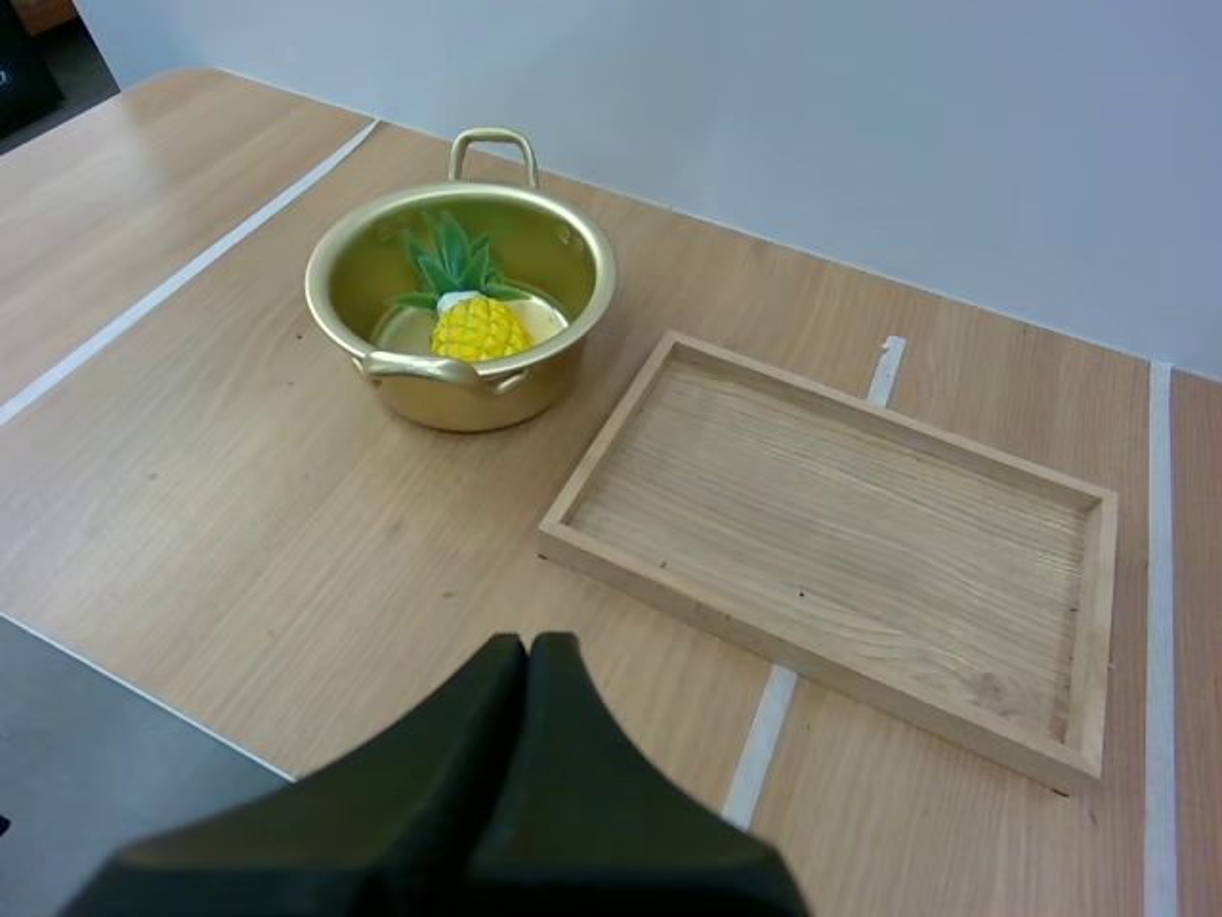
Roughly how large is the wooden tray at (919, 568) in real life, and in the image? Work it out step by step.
Actual size ≈ 25.8 cm
Edge pixels: (606, 426), (1108, 651)
Size in pixels = √((1108 - 606)² + (651 - 426)²) = 550 px
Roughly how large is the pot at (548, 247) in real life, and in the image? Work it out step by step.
Actual size ≈ 15.8 cm
Edge pixels: (391, 195), (559, 398)
Size in pixels = √((559 - 391)² + (398 - 195)²) = 264 px
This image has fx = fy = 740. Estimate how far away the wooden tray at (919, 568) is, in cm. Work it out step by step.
Distance = focal length · actual size / size in pixels = 740 · 25.8 / 550 = 34.7 cm
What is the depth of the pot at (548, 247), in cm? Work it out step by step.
Distance = focal length · actual size / size in pixels = 740 · 15.8 / 264 = 44.3 cm
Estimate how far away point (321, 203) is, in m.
0.546
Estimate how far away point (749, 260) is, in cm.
52.8
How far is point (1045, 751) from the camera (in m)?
0.302
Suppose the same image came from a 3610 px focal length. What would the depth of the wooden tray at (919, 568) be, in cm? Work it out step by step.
Distance = focal length · actual size / size in pixels = 3610 · 25.8 / 550 = 169.3 cm
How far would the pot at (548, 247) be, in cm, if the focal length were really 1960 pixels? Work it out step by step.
Distance = focal length · actual size / size in pixels = 1960 · 15.8 / 264 = 117.3 cm
